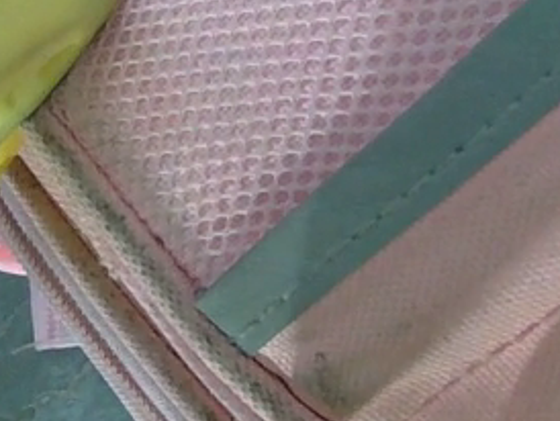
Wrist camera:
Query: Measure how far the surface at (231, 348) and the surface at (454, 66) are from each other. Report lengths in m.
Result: 0.043 metres
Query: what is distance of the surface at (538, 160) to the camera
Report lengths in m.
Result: 0.082 metres
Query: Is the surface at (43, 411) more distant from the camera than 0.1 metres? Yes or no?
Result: yes
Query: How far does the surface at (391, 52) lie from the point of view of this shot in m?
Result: 0.087 metres
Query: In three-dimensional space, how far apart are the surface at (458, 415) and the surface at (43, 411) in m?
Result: 0.215 metres
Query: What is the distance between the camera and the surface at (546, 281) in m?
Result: 0.085 metres
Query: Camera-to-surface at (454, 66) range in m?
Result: 0.084 metres
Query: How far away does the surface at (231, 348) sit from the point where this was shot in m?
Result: 0.099 metres
